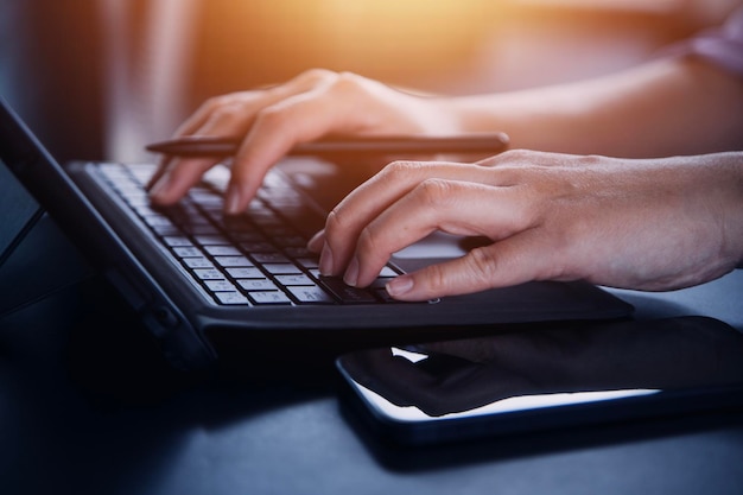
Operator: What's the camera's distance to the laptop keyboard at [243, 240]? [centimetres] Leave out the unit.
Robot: 48.0
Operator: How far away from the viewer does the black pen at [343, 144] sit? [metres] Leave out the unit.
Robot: 0.548
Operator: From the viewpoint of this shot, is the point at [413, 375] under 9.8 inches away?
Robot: no
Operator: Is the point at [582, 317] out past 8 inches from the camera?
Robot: yes
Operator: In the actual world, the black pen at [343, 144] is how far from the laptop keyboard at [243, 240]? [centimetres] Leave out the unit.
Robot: 8.8
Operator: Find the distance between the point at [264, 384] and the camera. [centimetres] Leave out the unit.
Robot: 38.4
